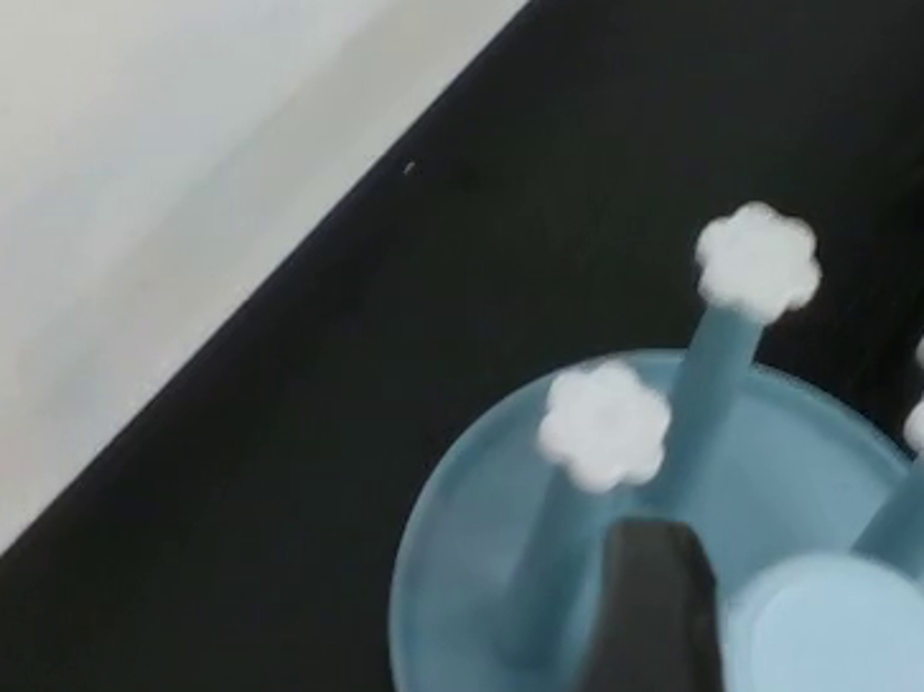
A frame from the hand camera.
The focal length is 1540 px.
Estimate the white flower cap at (602, 426)'s real width, not how big it looks in the image.
=> roughly 3.0 cm
Give me the range from the camera to the white flower cap at (602, 426).
=> roughly 36.5 cm
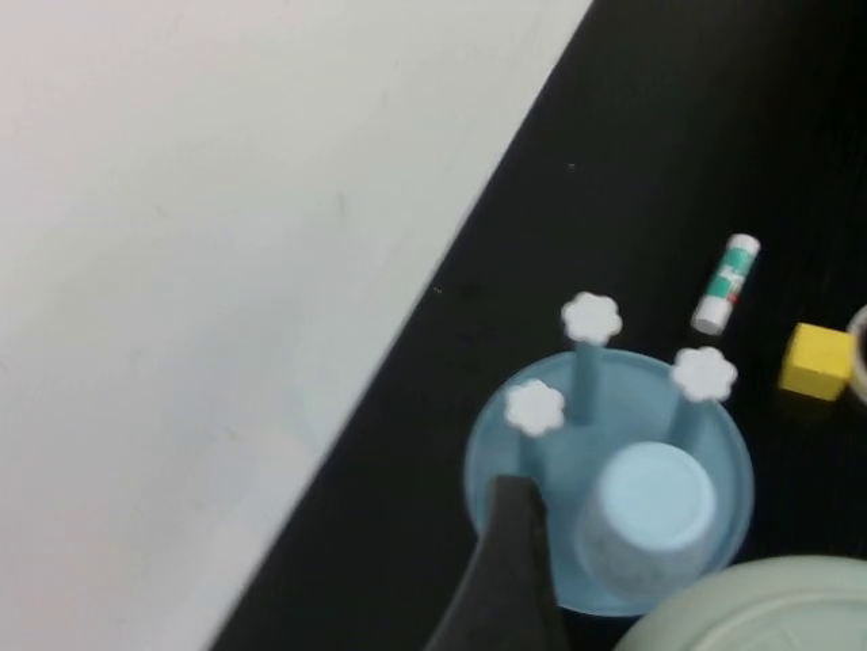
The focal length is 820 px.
Give me the range from the camera to the white flower cap at (534, 406).
=> roughly 43.8 cm
